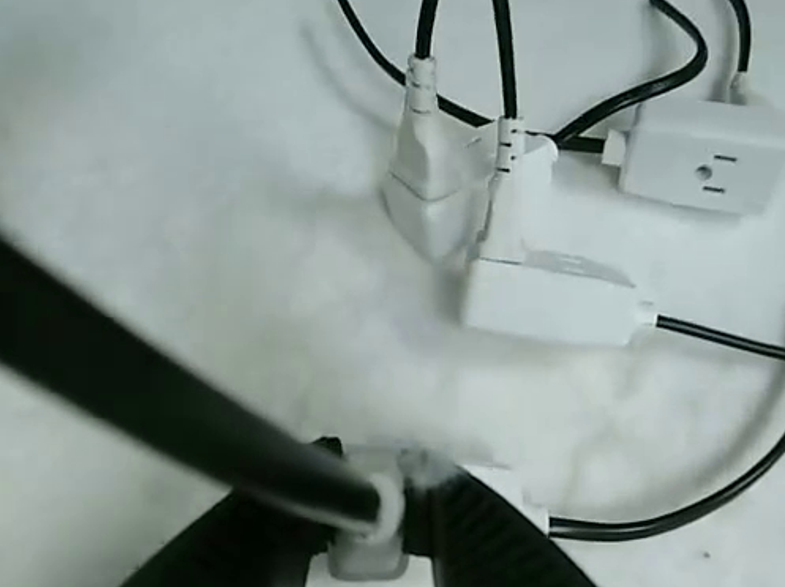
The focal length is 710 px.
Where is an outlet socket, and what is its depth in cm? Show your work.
Pixel: (708, 155)
Opposite edges: (625, 144), (783, 165)
Size in the image = sqrt((783 - 625)^2 + (165 - 144)^2) = 159 px
Physical size: about 4.8 cm
Distance = focal length * physical size / size in the image = 710 * 4.8 / 159 = 21.4 cm
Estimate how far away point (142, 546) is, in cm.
19.4
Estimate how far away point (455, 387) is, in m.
0.216
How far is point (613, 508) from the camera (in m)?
0.199
